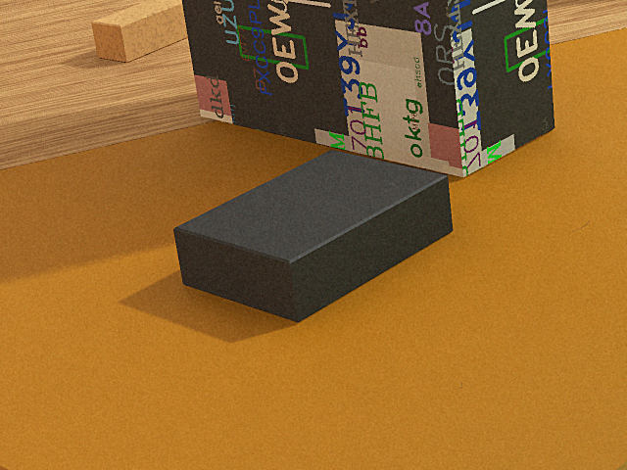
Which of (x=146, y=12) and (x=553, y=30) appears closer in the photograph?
(x=553, y=30)

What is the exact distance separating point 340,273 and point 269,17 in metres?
0.18

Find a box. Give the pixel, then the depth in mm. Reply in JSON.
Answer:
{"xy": [313, 233], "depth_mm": 530}

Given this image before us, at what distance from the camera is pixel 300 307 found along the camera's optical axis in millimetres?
520

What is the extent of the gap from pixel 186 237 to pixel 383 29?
0.14 meters

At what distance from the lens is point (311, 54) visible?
0.66 meters

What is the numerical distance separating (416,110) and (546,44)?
0.07 m

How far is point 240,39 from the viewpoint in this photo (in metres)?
0.69

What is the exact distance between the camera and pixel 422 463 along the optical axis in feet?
1.42

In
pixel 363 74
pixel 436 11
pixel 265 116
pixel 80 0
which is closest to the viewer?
pixel 436 11

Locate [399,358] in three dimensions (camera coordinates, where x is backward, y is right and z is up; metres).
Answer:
(-0.490, 0.028, -0.040)

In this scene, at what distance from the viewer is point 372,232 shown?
540 mm

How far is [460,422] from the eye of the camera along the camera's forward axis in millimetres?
450

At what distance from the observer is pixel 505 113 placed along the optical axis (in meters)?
0.63

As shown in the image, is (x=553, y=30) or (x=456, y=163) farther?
(x=553, y=30)

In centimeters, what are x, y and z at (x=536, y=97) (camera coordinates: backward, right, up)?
(-64.4, 9.4, 5.8)

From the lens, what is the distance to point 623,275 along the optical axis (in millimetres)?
524

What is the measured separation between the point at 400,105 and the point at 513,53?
0.168 feet
